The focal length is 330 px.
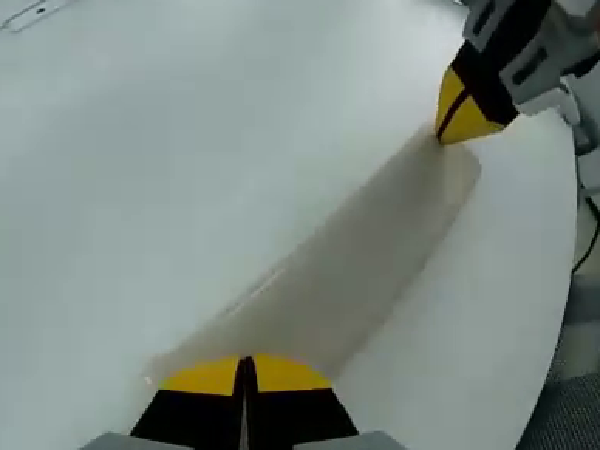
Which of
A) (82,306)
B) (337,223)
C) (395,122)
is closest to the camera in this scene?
(82,306)

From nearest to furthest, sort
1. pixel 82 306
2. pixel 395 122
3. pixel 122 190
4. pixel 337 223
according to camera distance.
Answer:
pixel 82 306 → pixel 122 190 → pixel 337 223 → pixel 395 122

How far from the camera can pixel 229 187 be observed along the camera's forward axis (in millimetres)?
182

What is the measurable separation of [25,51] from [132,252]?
0.228 meters

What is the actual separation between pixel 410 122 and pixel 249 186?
0.486 feet

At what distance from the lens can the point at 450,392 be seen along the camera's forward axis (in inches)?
6.63

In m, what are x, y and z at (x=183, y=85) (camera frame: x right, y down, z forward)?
(-0.080, -0.098, 0.203)

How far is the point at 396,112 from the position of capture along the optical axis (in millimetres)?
248

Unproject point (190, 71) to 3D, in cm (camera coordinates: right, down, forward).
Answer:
(-7.8, -11.2, 21.1)

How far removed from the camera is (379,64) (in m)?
0.272

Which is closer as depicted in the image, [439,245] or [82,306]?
[82,306]

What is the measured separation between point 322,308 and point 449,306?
8.7cm

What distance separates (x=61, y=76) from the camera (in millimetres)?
181

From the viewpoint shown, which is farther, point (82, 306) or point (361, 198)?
point (361, 198)

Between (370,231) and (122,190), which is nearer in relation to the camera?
(122,190)

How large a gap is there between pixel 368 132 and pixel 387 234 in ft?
0.259

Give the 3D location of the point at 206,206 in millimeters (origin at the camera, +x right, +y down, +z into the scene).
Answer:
(-51, -10, 174)

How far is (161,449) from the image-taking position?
0.174ft

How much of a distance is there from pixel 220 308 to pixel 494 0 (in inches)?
8.84

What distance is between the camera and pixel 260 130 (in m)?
0.204

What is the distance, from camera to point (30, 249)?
0.441 ft

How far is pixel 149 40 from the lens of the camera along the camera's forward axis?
8.46 inches

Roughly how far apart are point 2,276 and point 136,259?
8.5 centimetres
